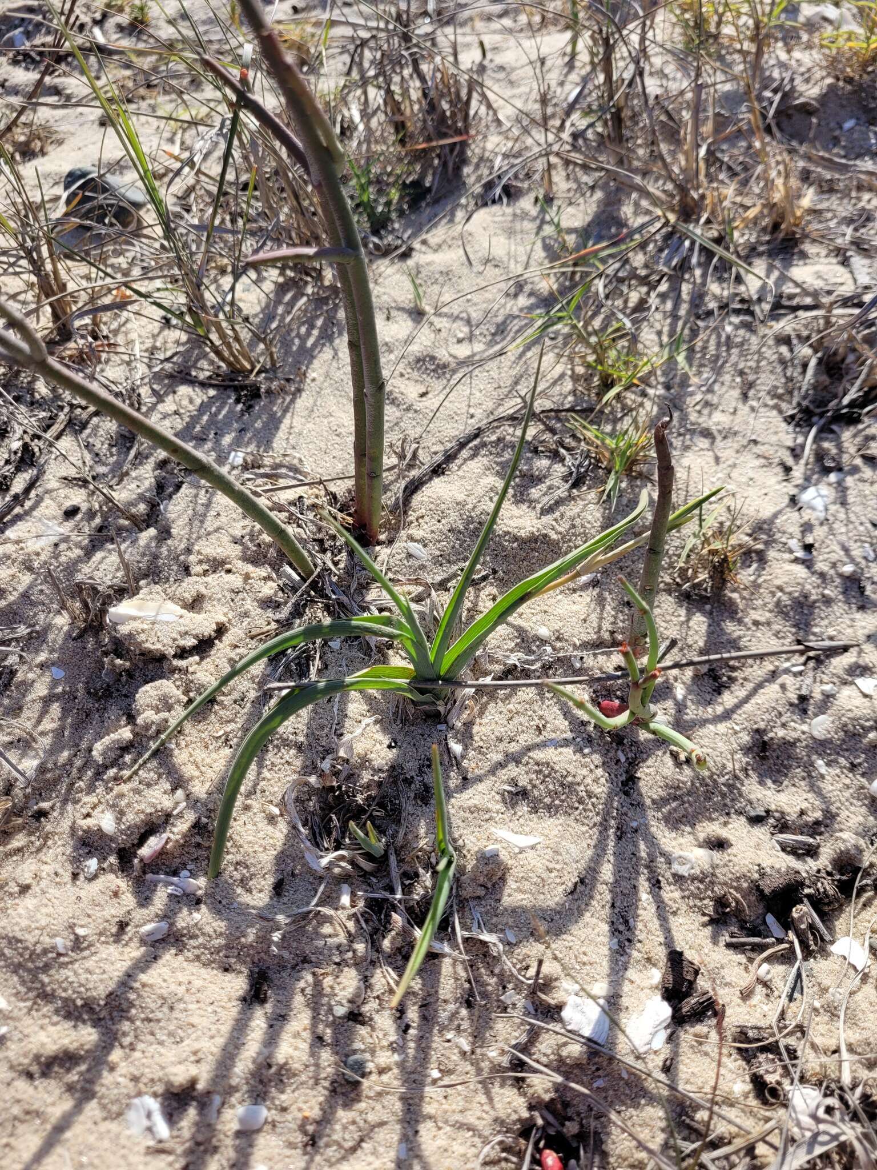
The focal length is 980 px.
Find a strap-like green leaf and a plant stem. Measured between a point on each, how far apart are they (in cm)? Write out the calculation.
Strap-like green leaf: pixel (484, 533), depth ~ 36.8 cm
Plant stem: pixel (611, 675), depth ~ 36.1 cm
Gap across the image ~ 7.0 cm
Depth gap = 36.8 - 36.1 = 0.7 cm
Straight-line distance = sqrt(gap across the image**2 + depth gap**2) = sqrt(7.0**2 + 0.7**2) = 7.0 cm
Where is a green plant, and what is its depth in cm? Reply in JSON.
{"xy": [407, 634], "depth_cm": 37.1}
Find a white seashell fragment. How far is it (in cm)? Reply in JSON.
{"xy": [143, 611], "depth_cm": 43.3}
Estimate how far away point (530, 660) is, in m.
0.43
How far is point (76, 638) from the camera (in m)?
0.44
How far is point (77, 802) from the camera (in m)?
0.39
